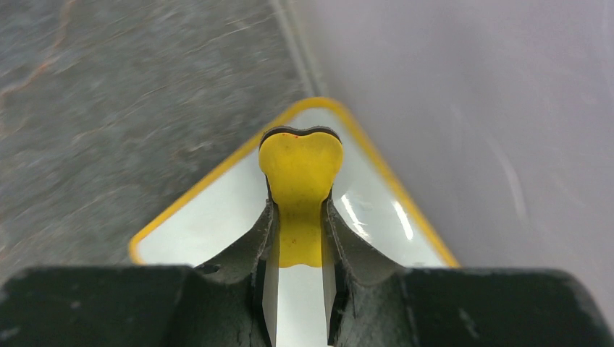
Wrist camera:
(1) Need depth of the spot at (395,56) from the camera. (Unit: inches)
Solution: Approximately 11.4 in.
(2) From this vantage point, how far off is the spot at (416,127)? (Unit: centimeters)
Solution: Approximately 29.6 cm.
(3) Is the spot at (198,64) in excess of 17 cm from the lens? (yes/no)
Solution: Yes.
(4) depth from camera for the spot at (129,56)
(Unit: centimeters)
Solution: Approximately 29.1 cm.
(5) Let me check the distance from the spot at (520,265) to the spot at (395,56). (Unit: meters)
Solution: Approximately 0.206 m.
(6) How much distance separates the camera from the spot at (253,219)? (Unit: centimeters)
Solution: Approximately 21.5 cm.
